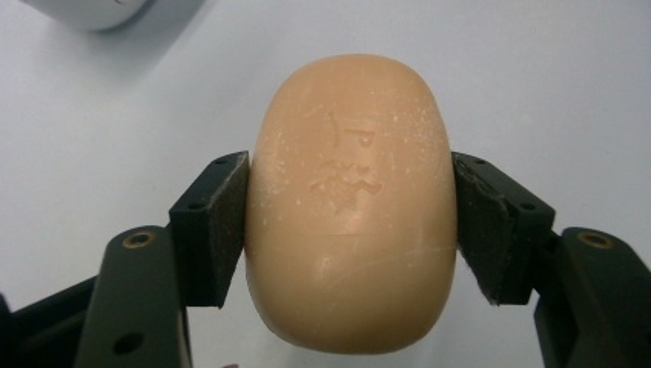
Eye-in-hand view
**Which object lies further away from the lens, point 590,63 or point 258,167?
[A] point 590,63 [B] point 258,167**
A

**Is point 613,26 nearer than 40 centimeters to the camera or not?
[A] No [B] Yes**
B

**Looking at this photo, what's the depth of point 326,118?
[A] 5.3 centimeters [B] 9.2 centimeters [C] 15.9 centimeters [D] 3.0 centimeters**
B

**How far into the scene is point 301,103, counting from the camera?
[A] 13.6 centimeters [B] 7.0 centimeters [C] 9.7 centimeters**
C

